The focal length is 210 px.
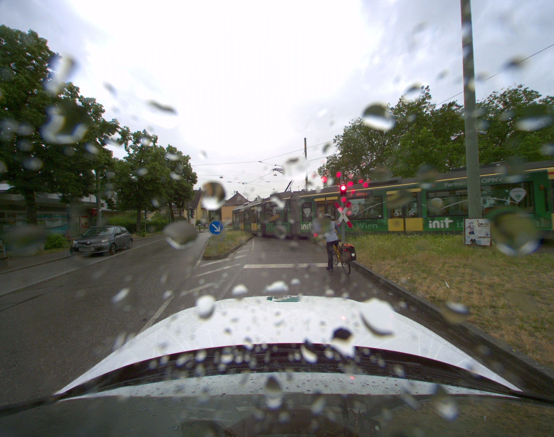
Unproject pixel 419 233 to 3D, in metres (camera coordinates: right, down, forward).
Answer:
(6.78, 0.81, 10.16)

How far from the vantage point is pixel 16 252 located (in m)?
11.7

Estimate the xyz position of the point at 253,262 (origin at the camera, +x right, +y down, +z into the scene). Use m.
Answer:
(-1.16, 1.91, 8.83)

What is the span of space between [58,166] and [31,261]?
7.67 meters

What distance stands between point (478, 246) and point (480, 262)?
0.97 m

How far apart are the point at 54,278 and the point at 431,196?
15.3 meters

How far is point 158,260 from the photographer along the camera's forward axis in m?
8.50

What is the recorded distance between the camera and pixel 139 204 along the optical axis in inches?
859

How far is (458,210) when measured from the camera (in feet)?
30.6

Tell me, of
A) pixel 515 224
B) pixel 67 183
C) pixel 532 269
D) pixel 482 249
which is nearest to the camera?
pixel 532 269

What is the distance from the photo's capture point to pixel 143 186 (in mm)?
21141

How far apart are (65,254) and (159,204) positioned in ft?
69.1

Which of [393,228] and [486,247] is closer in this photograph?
[486,247]

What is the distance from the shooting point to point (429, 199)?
9.99 metres

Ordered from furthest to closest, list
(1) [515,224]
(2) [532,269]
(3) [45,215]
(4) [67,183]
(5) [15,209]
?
(3) [45,215]
(5) [15,209]
(4) [67,183]
(1) [515,224]
(2) [532,269]

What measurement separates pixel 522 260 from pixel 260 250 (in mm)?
8676

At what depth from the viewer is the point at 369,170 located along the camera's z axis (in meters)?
31.1

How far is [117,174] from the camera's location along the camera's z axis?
61.3 feet

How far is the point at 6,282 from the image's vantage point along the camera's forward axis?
6161 millimetres

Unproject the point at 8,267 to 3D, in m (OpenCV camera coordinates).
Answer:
(-10.67, 1.93, 8.14)

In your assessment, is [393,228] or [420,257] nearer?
[420,257]

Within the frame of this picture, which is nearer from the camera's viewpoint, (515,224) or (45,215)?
(515,224)

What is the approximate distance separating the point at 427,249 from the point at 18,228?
2786cm
